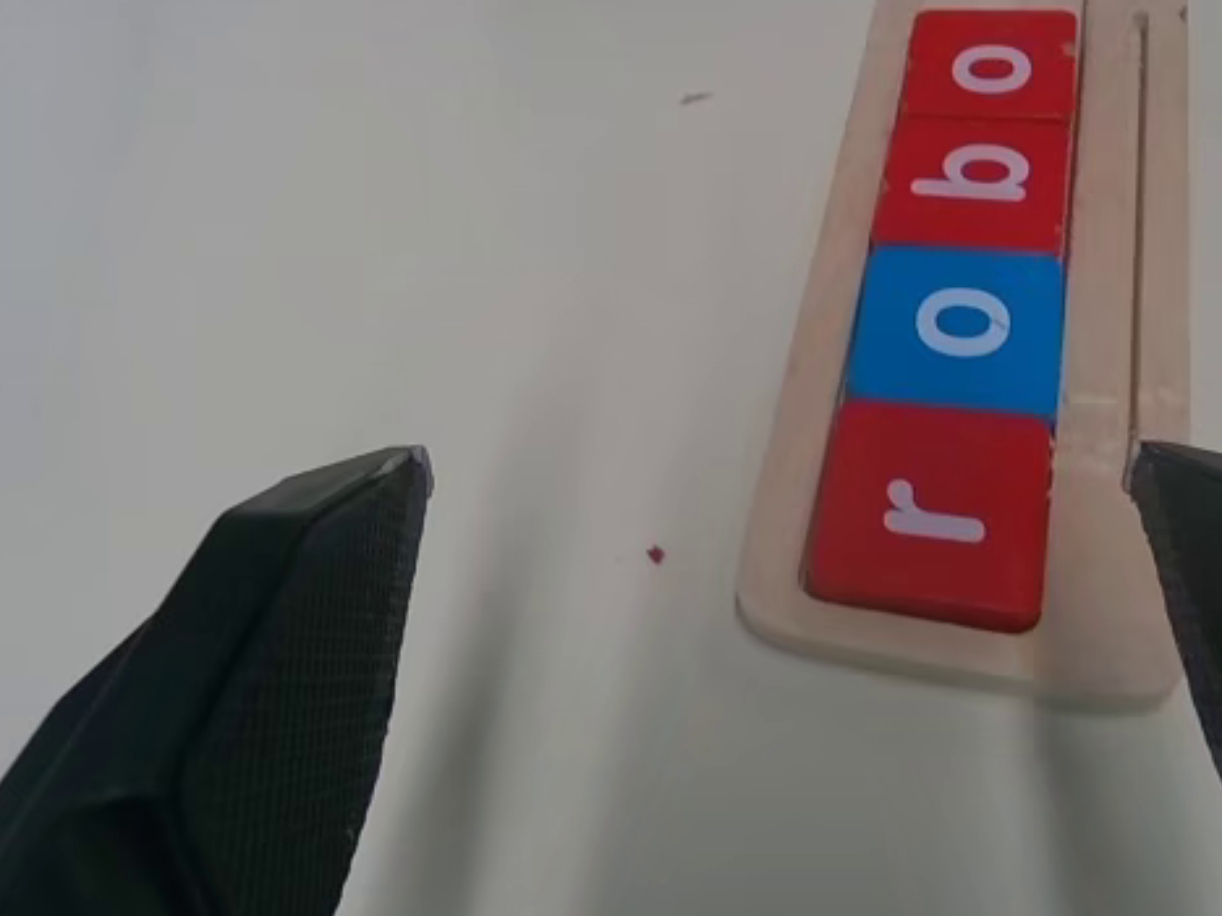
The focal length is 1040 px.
the blue block real width:
28 mm
the blue block z distance from camera:
148 mm
